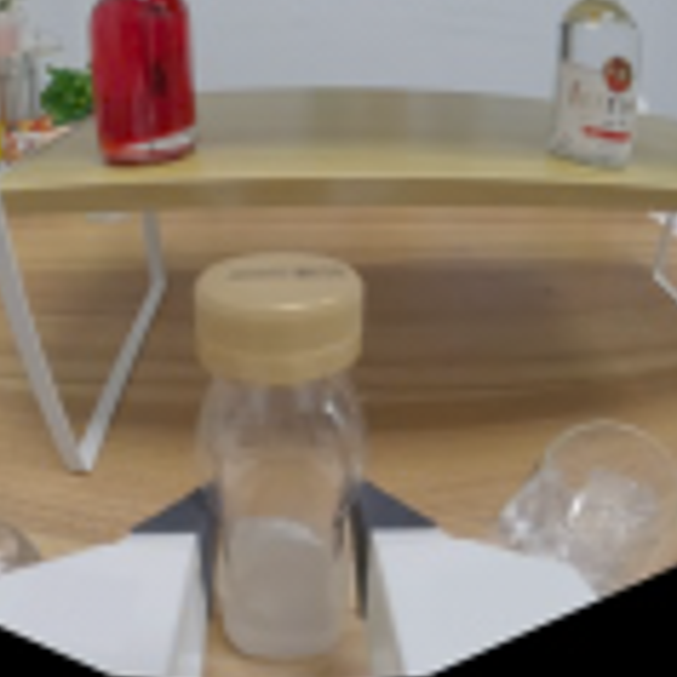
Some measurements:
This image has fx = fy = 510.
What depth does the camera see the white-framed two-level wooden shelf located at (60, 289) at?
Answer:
Around 15.1 in.
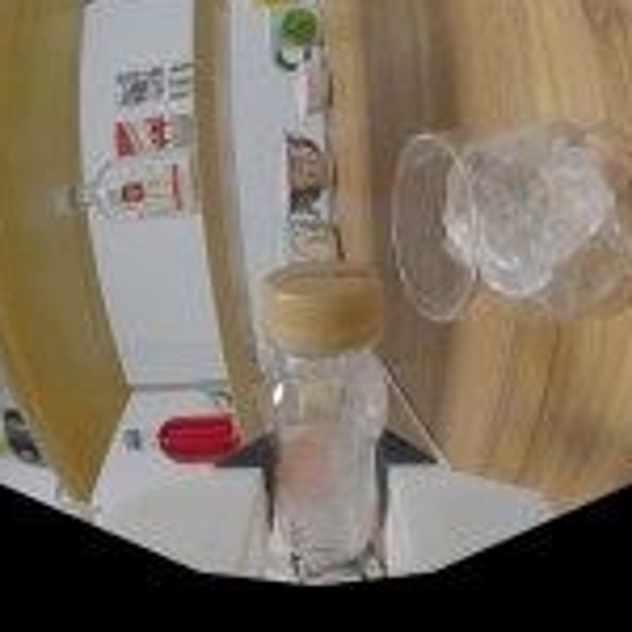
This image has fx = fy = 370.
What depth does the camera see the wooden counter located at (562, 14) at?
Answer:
Around 3.4 in.
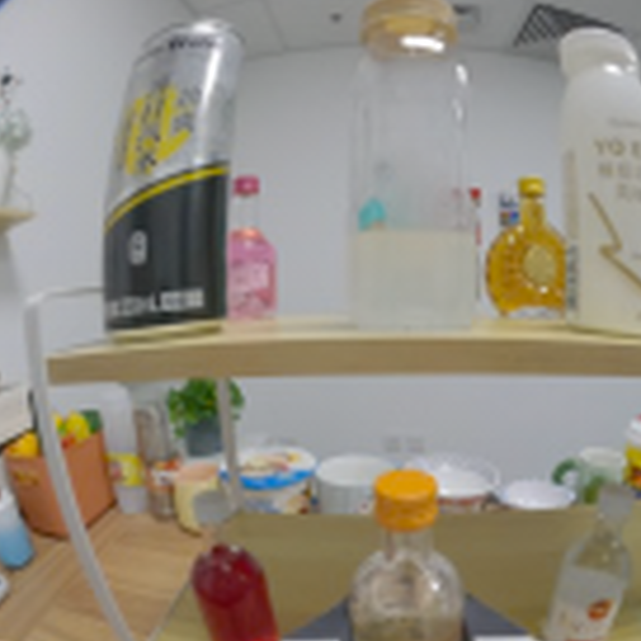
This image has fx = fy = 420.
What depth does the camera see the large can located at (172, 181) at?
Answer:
Around 5.6 in.
